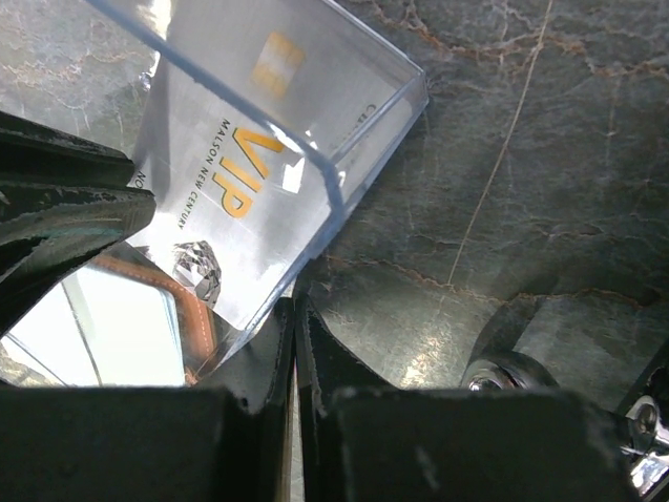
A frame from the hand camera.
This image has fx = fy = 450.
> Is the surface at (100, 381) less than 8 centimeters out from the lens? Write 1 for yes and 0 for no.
0
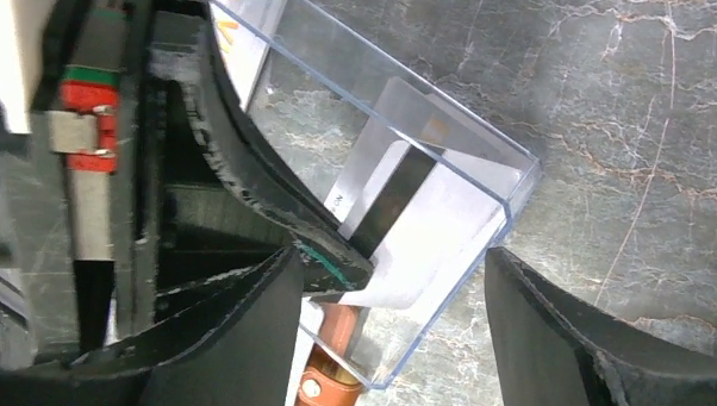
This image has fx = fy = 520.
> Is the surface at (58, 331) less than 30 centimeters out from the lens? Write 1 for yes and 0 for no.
1
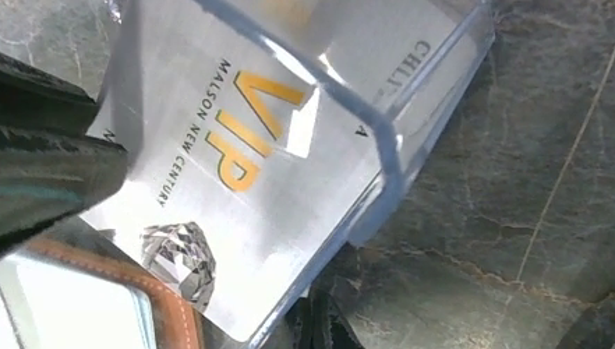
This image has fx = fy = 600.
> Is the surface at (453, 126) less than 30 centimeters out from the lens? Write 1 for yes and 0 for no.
1
